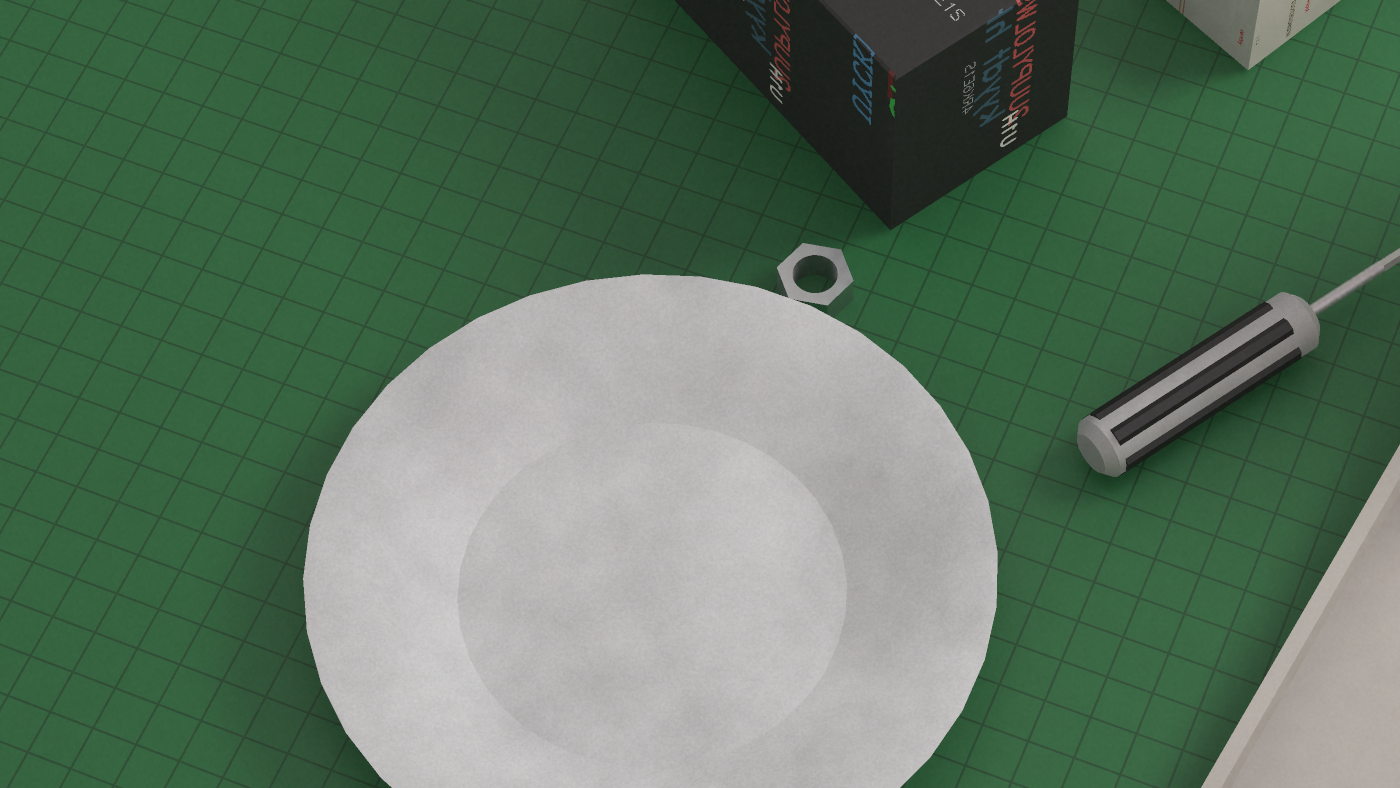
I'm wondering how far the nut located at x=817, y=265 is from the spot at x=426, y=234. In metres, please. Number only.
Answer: 0.114
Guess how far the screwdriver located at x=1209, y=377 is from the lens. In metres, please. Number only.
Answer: 1.043
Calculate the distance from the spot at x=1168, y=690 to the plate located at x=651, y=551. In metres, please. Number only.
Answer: 0.145
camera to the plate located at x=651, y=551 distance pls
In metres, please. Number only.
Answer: 1.036
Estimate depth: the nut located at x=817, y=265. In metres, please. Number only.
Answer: 1.082
